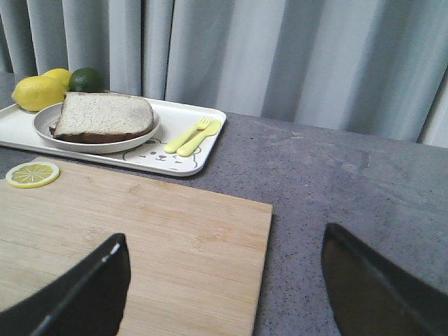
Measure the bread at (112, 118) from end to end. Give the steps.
True size ≈ 13.5 cm
Opposite edges: (60, 116), (152, 120)
Size in the image = √((152 - 60)² + (120 - 116)²) = 92 px
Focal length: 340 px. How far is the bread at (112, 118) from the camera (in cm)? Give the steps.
Depth = focal length × true size / size in the image = 340 × 13.5 / 92 = 49.9 cm
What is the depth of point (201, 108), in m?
0.711
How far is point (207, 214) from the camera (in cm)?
39.9
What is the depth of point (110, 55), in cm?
77.2
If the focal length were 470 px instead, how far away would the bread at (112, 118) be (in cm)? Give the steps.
Depth = focal length × true size / size in the image = 470 × 13.5 / 92 = 69.0 cm
